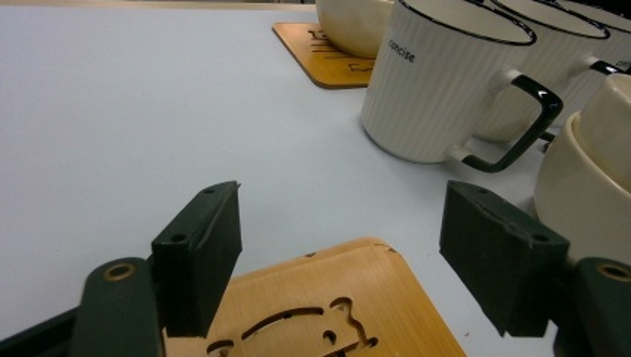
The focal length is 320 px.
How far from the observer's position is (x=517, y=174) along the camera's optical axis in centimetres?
25.8

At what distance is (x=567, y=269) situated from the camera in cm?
6.6

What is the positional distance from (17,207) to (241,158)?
0.116 metres

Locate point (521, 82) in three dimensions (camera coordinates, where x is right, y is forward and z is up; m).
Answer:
(0.115, 0.179, 0.054)

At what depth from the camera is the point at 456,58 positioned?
0.596 feet

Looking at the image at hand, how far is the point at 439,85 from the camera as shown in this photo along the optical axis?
0.195 meters

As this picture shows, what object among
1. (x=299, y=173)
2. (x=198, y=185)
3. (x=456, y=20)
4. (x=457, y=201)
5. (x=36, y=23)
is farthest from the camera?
(x=36, y=23)

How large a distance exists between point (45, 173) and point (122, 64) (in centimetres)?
12.6

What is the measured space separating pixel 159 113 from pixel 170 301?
191 mm

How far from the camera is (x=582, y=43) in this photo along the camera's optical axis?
0.711ft

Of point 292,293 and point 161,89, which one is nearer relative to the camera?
point 292,293

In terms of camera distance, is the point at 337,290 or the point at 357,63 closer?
the point at 337,290

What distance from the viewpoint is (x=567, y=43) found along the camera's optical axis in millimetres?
216

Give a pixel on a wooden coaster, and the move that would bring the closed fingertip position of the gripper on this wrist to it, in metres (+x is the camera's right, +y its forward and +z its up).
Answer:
[350, 305], offset (0.006, 0.032, -0.050)

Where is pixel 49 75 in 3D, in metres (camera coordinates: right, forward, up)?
(-0.194, 0.235, 0.076)

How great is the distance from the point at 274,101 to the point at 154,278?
0.214m

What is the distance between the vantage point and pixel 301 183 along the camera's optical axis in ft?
0.674

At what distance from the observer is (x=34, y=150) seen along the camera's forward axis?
184 millimetres
